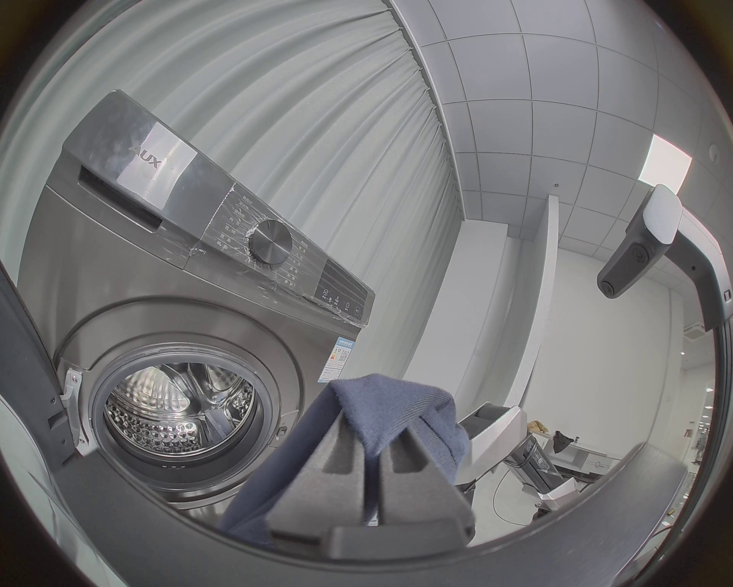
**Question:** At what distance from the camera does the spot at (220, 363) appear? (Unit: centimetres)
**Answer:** 24.0 cm.

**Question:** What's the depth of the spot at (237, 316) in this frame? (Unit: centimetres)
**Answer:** 25.4 cm.

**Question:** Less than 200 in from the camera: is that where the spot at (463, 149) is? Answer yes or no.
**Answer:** Yes.

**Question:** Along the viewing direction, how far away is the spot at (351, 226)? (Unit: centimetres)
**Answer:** 112.7 cm.

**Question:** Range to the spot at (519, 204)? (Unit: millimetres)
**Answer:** 2096 mm.

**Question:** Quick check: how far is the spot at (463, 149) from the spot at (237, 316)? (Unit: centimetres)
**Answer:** 265.7 cm.

